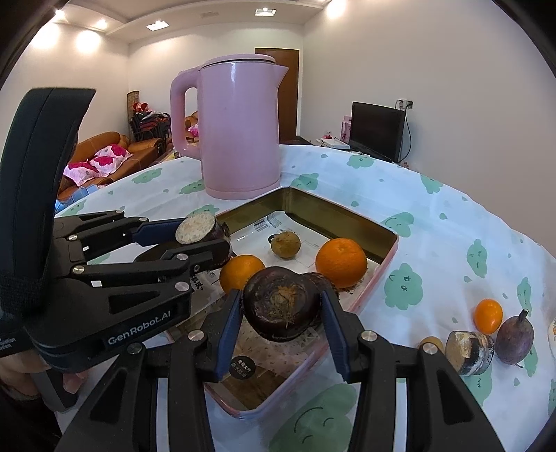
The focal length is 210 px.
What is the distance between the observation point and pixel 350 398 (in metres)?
0.110

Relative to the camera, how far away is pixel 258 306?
0.104 m

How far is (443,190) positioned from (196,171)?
468 millimetres

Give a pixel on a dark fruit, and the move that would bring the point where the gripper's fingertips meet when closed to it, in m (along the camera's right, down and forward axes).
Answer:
[280, 308], offset (-0.001, -0.002, -0.026)

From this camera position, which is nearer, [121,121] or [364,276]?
[364,276]

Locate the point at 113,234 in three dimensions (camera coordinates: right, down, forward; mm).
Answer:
(-117, -4, 116)

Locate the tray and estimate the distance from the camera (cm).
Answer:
(377, 229), 19.8 cm

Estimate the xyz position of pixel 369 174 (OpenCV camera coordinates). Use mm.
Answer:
(150, -110, 326)

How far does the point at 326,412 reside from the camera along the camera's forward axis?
0.103 metres

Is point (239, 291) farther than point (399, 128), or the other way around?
point (399, 128)

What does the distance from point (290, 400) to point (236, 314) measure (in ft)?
0.251

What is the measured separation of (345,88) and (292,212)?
2.669 metres

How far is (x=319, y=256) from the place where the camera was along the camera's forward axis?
0.614 ft

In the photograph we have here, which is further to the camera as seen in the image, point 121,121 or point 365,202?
point 121,121

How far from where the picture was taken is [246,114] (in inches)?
10.26

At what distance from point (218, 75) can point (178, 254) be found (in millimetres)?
261

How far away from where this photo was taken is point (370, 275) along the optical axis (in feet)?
0.651

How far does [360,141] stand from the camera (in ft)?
6.048

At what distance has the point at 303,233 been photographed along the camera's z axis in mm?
253
